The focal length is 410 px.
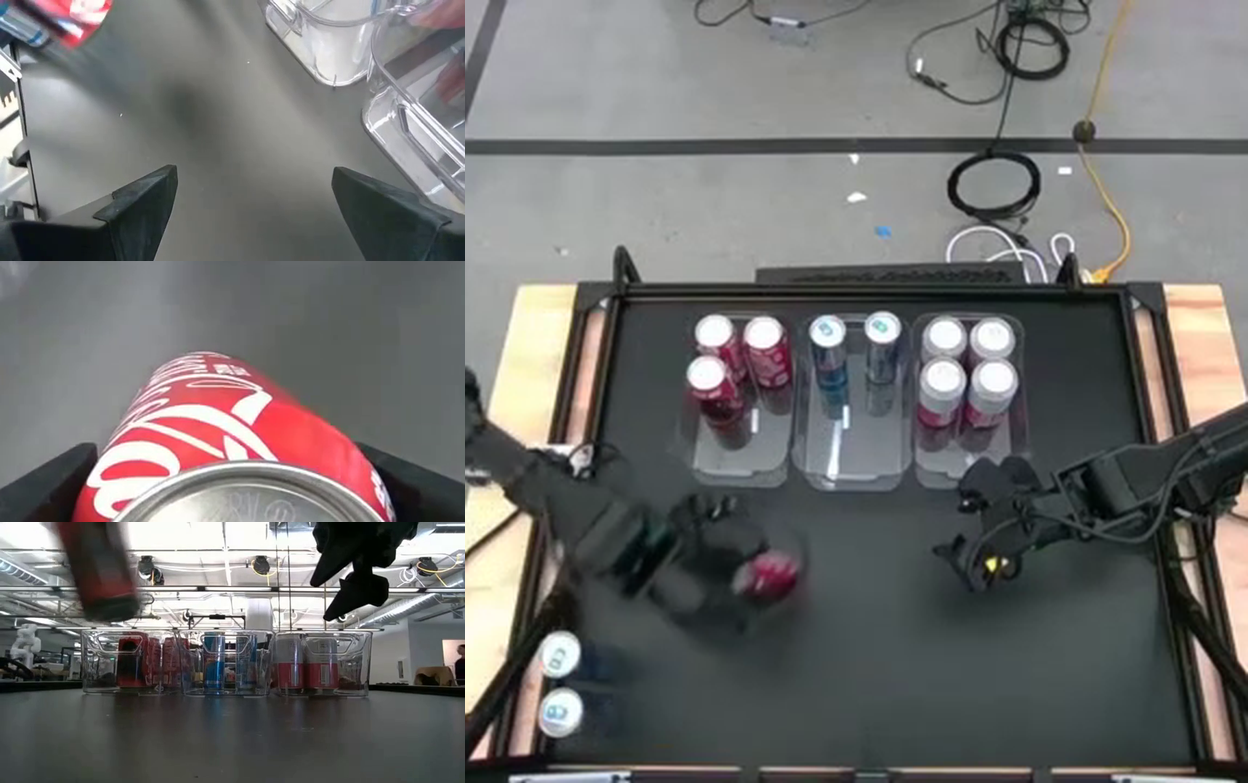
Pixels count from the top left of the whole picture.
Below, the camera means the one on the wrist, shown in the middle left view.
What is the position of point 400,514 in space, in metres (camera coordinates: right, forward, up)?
(0.032, 0.082, -0.024)

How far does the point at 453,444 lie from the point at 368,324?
0.100 m

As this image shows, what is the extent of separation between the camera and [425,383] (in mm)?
298

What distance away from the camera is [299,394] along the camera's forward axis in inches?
11.01

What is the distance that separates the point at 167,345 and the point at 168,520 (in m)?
0.211

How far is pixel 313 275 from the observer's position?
29.3cm

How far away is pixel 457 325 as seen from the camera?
0.309 m

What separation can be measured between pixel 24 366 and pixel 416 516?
9.51 inches

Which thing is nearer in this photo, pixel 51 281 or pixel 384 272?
pixel 51 281

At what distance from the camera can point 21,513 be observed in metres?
0.064

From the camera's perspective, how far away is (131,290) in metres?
0.267

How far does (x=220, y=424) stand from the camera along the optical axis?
0.077 m

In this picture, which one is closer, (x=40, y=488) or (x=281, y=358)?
(x=40, y=488)

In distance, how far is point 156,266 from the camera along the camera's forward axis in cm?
27.2

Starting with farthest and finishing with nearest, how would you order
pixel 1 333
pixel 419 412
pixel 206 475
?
pixel 419 412 > pixel 1 333 > pixel 206 475

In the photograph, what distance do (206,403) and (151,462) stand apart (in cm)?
2.0

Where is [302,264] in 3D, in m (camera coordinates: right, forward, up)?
(0.047, 0.292, 0.089)
